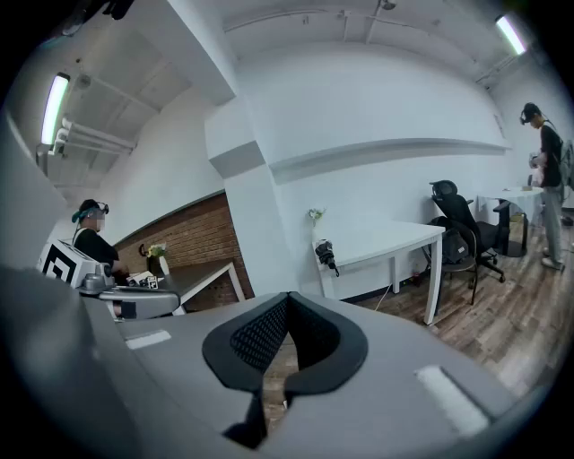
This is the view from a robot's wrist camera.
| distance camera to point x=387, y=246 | 607 mm |
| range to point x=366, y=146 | 1013 mm |
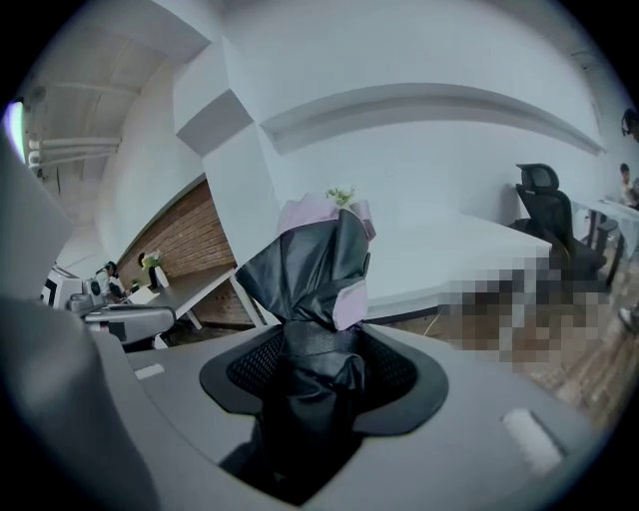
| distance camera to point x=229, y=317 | 1394 mm |
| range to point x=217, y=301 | 1344 mm |
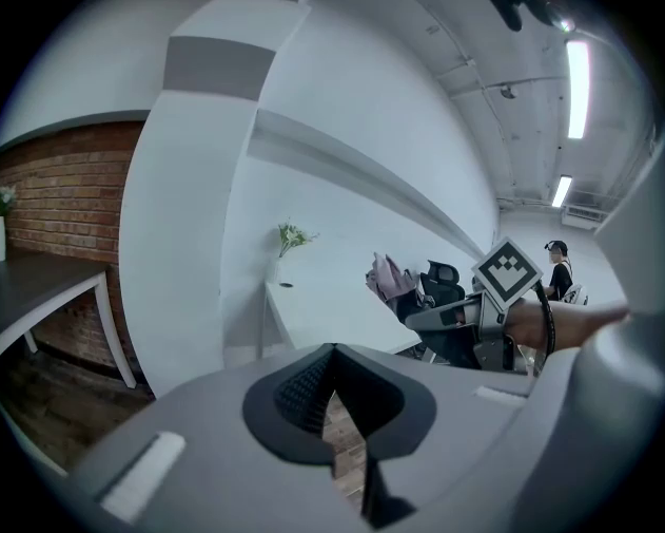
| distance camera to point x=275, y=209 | 706 mm |
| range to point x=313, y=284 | 846 mm |
